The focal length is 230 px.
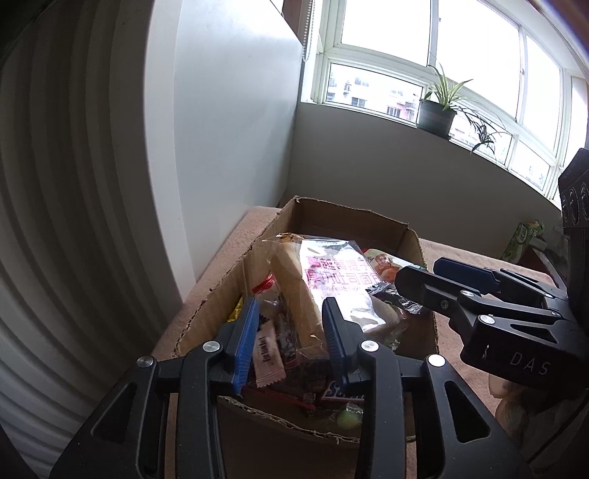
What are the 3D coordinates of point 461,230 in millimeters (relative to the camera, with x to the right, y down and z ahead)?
(722, -63, 756)

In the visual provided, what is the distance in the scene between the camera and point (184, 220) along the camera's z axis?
207 millimetres

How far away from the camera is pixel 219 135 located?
0.236 m

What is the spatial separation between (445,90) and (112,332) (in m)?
1.078

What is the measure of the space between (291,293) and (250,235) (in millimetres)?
201

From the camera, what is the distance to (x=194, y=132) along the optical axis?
0.185 meters

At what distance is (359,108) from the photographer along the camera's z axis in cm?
121.3

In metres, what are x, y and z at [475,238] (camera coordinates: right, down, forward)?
(0.821, -0.030, 0.757)

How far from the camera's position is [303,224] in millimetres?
319

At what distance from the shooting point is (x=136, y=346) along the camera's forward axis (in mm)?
295

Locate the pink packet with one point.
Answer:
[268,352]

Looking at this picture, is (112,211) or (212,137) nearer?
(112,211)

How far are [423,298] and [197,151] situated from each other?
8.91 inches

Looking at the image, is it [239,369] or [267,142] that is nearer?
[239,369]

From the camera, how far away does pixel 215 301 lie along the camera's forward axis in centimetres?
15.7

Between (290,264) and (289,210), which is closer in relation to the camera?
(290,264)

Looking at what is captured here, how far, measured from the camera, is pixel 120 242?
0.183m

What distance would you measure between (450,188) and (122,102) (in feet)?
3.058

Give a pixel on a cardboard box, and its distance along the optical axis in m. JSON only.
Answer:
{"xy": [206, 313], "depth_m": 0.147}
